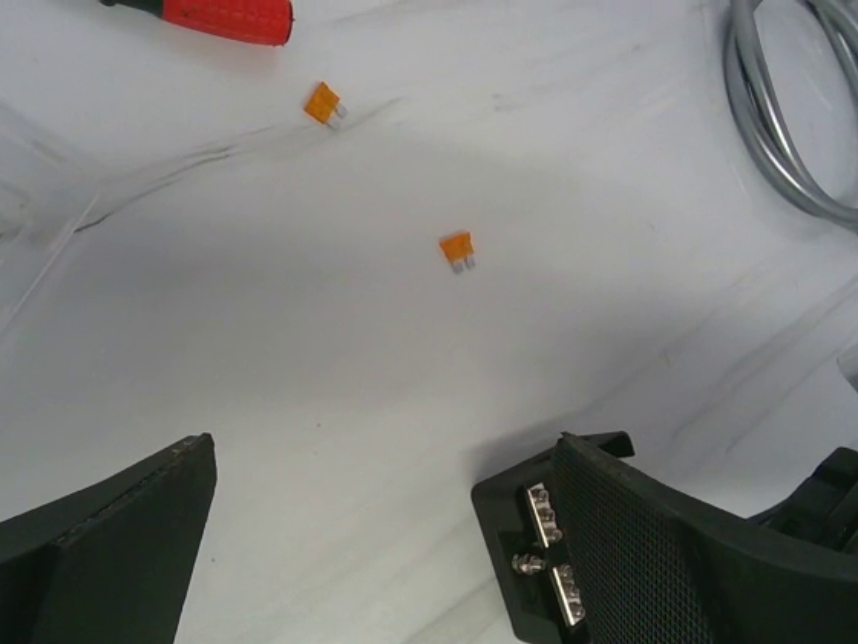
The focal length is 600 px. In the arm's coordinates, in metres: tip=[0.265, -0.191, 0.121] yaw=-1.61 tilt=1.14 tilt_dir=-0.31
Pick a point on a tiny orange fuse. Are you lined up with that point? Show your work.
Tiny orange fuse: at (324, 106)
Going straight down, the gripper lands at: (230, 460)
Error right in the image ≈ 0.037 m
Error up in the image ≈ 0.174 m
Image right, in the arm's axes = (cos(yaw), sin(yaw)) = (cos(-1.61), sin(-1.61)) = (-0.039, -0.999)
Image up, in the arm's axes = (-sin(yaw), cos(yaw)) = (0.999, -0.039)
Move = error right × image right + error up × image up = 0.037 × (-0.039, -0.999) + 0.174 × (0.999, -0.039) = (0.172, -0.044) m
Goal = tip + move = (0.265, -0.191) + (0.172, -0.044) = (0.437, -0.235) m
Distance to move = √(0.172² + (-0.044)²) = 0.178 m
Lined up (within 0.02 m)? 0.178 ≥ 0.02, so no
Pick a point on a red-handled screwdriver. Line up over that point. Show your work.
Red-handled screwdriver: at (255, 22)
Going straight down, the gripper lands at: (230, 460)
Error right in the image ≈ -0.005 m, ignoring height (the point only appears right of the landing spot because of the viewpoint)
Error up in the image ≈ 0.192 m
Image right, in the arm's axes = (cos(yaw), sin(yaw)) = (cos(-1.61), sin(-1.61)) = (-0.039, -0.999)
Image up, in the arm's axes = (-sin(yaw), cos(yaw)) = (0.999, -0.039)
Move = error right × image right + error up × image up = -0.005 × (-0.039, -0.999) + 0.192 × (0.999, -0.039) = (0.192, -0.002) m
Goal = tip + move = (0.265, -0.191) + (0.192, -0.002) = (0.457, -0.193) m
Distance to move = √(0.192² + (-0.002)²) = 0.192 m
Lined up before the move (within 0.02 m)? 0.192 ≥ 0.02, so no
